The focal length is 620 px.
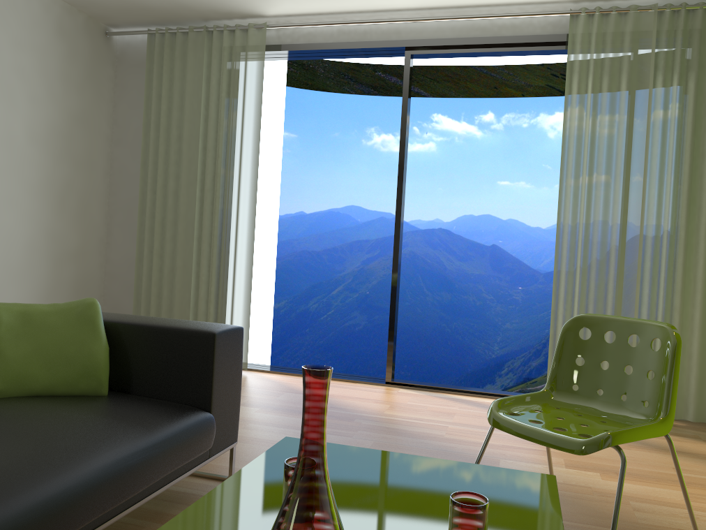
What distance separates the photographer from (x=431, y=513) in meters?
1.42

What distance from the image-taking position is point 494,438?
10.8ft

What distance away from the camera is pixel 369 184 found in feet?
34.9

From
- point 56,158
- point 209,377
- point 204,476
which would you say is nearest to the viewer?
point 209,377

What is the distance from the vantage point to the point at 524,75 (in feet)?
33.4

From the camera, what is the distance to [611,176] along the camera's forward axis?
3.96 metres

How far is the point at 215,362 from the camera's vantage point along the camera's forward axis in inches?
88.7

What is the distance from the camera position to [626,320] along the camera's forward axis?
2.25 metres

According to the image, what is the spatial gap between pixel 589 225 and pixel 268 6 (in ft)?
8.72

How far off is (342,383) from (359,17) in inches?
104

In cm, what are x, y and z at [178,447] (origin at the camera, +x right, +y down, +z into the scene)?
(-56, 58, 197)

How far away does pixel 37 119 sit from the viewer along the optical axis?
4296 mm

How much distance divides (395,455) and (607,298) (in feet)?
8.67

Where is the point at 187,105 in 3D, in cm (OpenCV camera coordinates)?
(-127, -121, 472)

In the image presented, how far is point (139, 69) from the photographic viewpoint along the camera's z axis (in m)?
5.00

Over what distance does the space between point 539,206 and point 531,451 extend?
24.8 ft

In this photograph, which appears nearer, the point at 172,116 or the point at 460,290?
the point at 172,116

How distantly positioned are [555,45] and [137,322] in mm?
3327

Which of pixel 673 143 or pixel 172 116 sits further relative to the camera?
pixel 172 116

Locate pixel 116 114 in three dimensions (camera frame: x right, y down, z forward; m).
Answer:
(-1.94, -1.23, 5.06)

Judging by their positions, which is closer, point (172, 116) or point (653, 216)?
point (653, 216)

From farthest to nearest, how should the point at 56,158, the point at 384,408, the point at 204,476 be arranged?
the point at 56,158 > the point at 384,408 > the point at 204,476

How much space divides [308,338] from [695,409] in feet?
24.3
